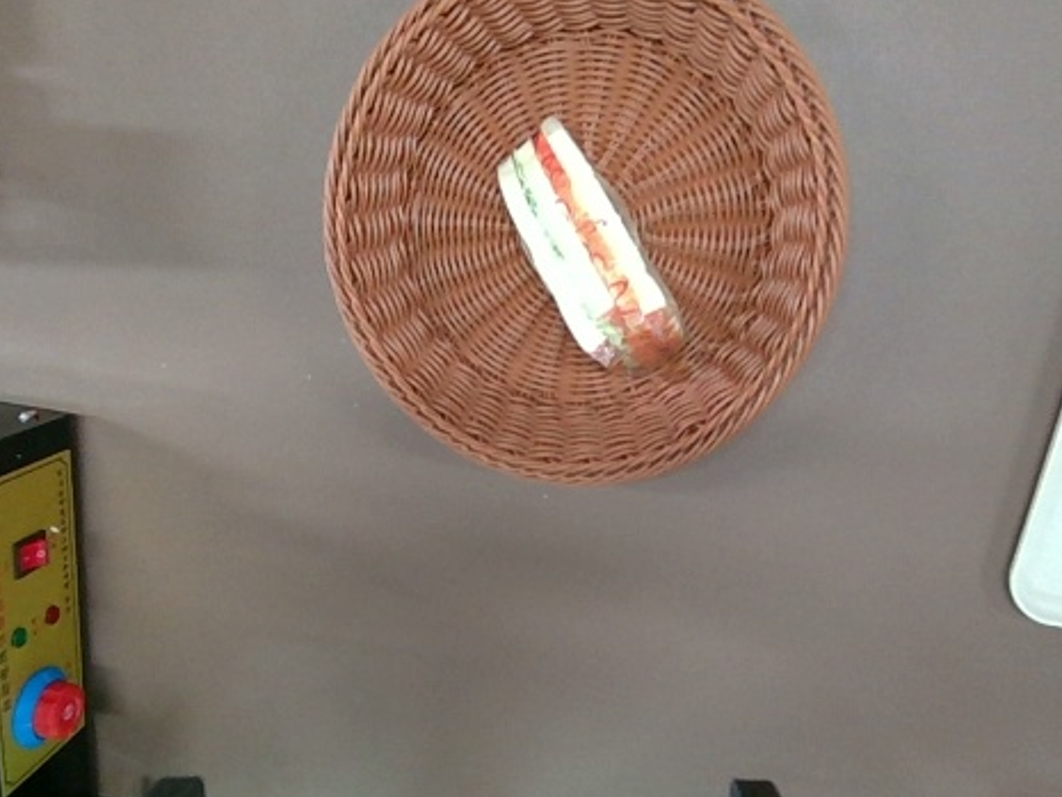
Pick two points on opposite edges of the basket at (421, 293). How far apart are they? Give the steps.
Real size ≈ 29.3 cm
Edge pixels: (323, 216), (846, 216)
Size in the image = 846 - 323 = 523 px
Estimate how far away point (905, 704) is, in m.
0.619
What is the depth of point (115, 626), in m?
0.684
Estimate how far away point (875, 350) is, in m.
0.545
